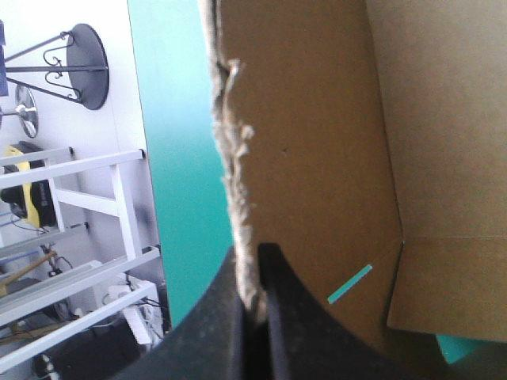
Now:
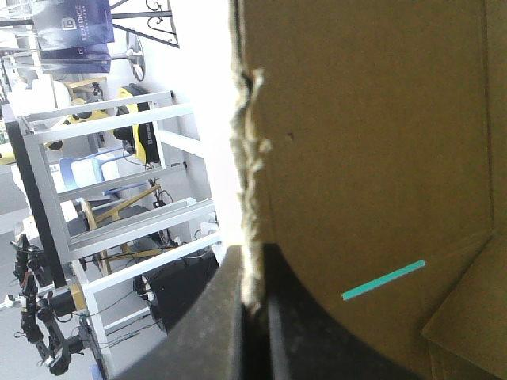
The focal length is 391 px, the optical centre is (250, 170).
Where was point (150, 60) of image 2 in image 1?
[44, 116]
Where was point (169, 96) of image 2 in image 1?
[68, 153]
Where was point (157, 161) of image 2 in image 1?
[52, 224]
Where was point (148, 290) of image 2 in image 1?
[51, 370]
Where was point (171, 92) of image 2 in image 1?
[70, 148]
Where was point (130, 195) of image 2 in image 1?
[17, 268]
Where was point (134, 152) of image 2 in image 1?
[25, 216]
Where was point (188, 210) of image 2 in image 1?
[93, 273]
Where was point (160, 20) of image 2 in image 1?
[59, 75]
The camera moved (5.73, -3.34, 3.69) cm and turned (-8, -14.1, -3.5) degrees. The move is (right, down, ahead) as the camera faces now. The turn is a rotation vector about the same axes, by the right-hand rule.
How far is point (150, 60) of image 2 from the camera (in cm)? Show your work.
In image 1: (44, 116)
Lens distortion: small
Without the rotation = (44, 116) rotated by (8, 14.1, 3.5) degrees = (156, 57)
Parallax in x = 156 - 150 = 6 px, too small to triangulate
Estimated depth ≈ 338.6 cm
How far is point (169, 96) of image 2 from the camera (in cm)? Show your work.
In image 1: (68, 153)
Lens distortion: small
Without the rotation = (68, 153) rotated by (8, 14.1, 3.5) degrees = (176, 93)
Parallax in x = 176 - 169 = 7 px, too small to triangulate
Estimated depth ≈ 321.5 cm
